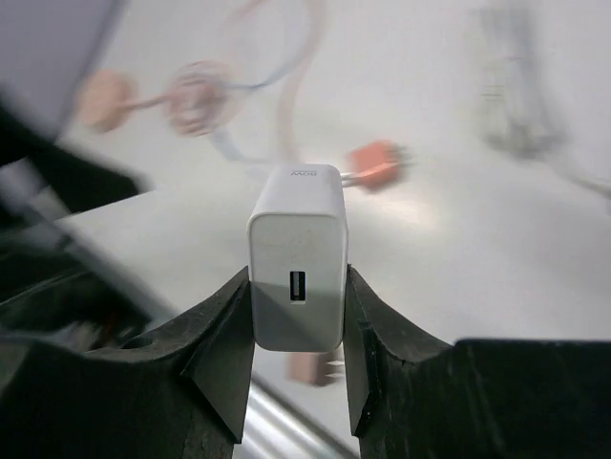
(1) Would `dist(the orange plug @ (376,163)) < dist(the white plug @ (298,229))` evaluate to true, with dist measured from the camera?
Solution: no
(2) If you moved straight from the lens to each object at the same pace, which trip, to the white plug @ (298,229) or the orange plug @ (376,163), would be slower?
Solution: the orange plug
